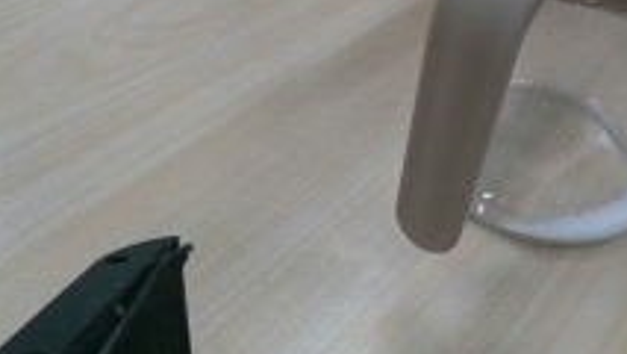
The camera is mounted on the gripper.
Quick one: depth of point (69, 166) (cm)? Approximately 19.6 cm.
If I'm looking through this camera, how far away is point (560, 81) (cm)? 14.6 cm or so.
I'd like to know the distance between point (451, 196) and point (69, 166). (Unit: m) approx 0.118 m
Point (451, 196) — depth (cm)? About 13.6 cm from the camera.
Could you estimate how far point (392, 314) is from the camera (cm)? It's about 16.1 cm away.
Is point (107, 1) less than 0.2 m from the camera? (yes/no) no
